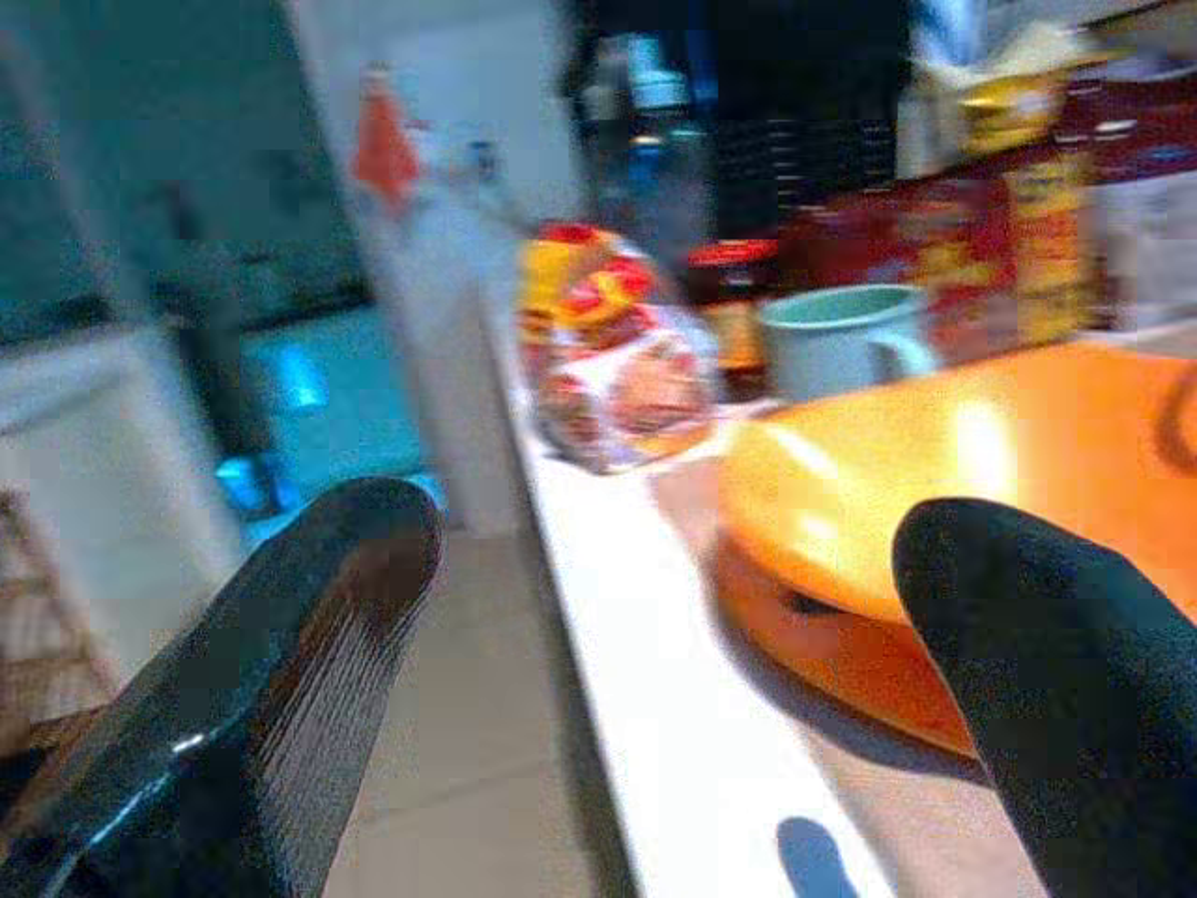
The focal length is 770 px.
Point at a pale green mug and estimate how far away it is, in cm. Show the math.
Location: (846, 337)
Opposite edges: (768, 354), (923, 321)
Size in the image = √((923 − 768)² + (354 − 321)²) = 158 px
Actual size ≈ 7.7 cm
Distance = focal length × actual size / size in the image = 770 × 7.7 / 158 = 37.5 cm
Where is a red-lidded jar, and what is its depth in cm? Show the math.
Location: (734, 272)
Opposite edges: (732, 242), (732, 399)
Size in the image = 399 − 242 = 157 px
Actual size ≈ 10.5 cm
Distance = focal length × actual size / size in the image = 770 × 10.5 / 157 = 51.5 cm
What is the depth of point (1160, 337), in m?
0.462
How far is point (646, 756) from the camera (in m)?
0.230
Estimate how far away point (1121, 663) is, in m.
0.063
